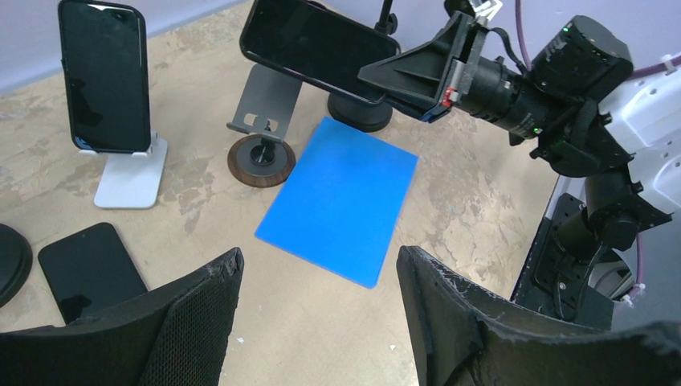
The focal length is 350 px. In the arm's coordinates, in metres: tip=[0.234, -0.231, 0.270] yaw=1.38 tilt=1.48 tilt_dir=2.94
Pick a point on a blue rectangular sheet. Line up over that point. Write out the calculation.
Blue rectangular sheet: at (329, 220)
Going straight down, the gripper lands at: (291, 371)
Offset right in the picture: about 0.033 m
Offset up in the picture: about 0.179 m
Picture right, in the arm's axes = (cos(yaw), sin(yaw)) = (cos(1.38), sin(1.38)) = (0.190, 0.982)
Picture up, in the arm's axes = (-sin(yaw), cos(yaw)) = (-0.982, 0.190)
Move = offset right * picture right + offset up * picture up = 0.033 * (0.190, 0.982) + 0.179 * (-0.982, 0.190) = (-0.170, 0.066) m
New position = tip + move = (0.234, -0.231) + (-0.170, 0.066) = (0.064, -0.165) m
Length of the move = sqrt((-0.170)^2 + 0.066^2) = 0.182 m
Already lined up (within 0.02 m)? 0.182 >= 0.02, so no
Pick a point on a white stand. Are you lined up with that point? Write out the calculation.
White stand: at (133, 170)
Going straight down, the gripper lands at: (291, 371)
Offset right in the picture: about -0.220 m
Offset up in the picture: about 0.214 m
Picture right, in the arm's axes = (cos(yaw), sin(yaw)) = (cos(1.38), sin(1.38)) = (0.190, 0.982)
Picture up, in the arm's axes = (-sin(yaw), cos(yaw)) = (-0.982, 0.190)
Move = offset right * picture right + offset up * picture up = -0.220 * (0.190, 0.982) + 0.214 * (-0.982, 0.190) = (-0.252, -0.175) m
New position = tip + move = (0.234, -0.231) + (-0.252, -0.175) = (-0.018, -0.406) m
Length of the move = sqrt((-0.252)^2 + (-0.175)^2) = 0.307 m
Lined up (within 0.02 m)? 0.307 >= 0.02, so no
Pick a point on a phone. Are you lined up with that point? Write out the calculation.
Phone: at (103, 27)
Going straight down, the gripper lands at: (291, 371)
Offset right in the picture: about -0.226 m
Offset up in the picture: about 0.271 m
Picture right, in the arm's axes = (cos(yaw), sin(yaw)) = (cos(1.38), sin(1.38)) = (0.190, 0.982)
Picture up, in the arm's axes = (-sin(yaw), cos(yaw)) = (-0.982, 0.190)
Move = offset right * picture right + offset up * picture up = -0.226 * (0.190, 0.982) + 0.271 * (-0.982, 0.190) = (-0.309, -0.170) m
New position = tip + move = (0.234, -0.231) + (-0.309, -0.170) = (-0.075, -0.401) m
Length of the move = sqrt((-0.309)^2 + (-0.170)^2) = 0.353 m
Lined up (within 0.02 m)? 0.353 >= 0.02, so no
